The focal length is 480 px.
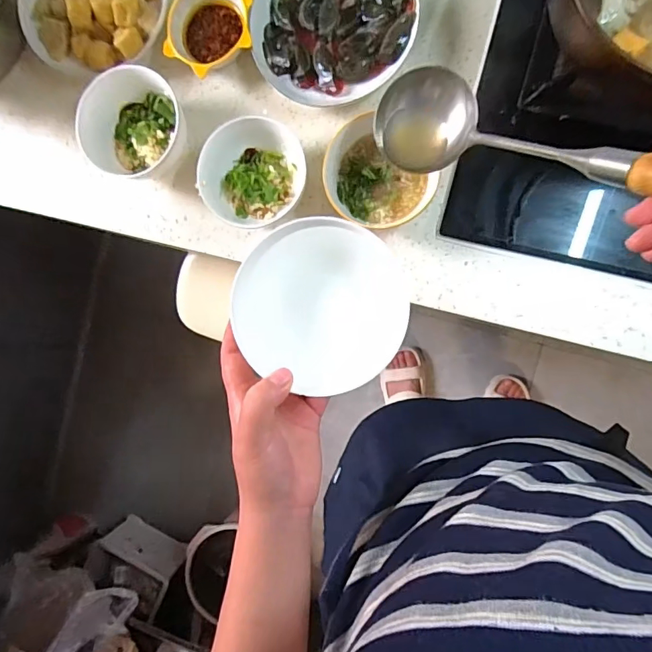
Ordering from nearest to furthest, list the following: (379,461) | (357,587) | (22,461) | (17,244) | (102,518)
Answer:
(357,587), (379,461), (17,244), (22,461), (102,518)

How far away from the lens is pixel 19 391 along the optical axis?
1.292m

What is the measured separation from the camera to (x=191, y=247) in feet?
2.080

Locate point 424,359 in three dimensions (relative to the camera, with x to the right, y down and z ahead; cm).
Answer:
(29.3, 10.1, 141.9)

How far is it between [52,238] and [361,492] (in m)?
1.125

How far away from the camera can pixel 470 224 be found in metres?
0.575

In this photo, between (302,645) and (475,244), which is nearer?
(302,645)

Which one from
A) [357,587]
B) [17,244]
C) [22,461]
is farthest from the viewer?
[22,461]

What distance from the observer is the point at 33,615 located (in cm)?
97.5

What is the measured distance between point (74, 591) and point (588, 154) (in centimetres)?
121.3

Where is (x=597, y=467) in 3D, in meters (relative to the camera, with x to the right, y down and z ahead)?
(0.218, 0.113, 0.381)

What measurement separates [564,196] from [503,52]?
0.186 m

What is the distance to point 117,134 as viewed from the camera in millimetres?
607

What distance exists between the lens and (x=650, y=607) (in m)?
0.214

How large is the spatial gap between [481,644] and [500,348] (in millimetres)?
1282

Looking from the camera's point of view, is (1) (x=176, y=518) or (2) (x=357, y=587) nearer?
(2) (x=357, y=587)

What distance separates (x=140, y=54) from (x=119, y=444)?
4.347 ft

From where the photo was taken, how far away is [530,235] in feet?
1.838

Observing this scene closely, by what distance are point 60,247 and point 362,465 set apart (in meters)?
1.100

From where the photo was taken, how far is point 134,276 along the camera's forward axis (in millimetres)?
1541

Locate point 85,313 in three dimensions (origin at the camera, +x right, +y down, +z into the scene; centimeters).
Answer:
(-72.8, -3.8, 143.9)

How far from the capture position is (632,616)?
210mm

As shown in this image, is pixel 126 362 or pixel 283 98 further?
pixel 126 362
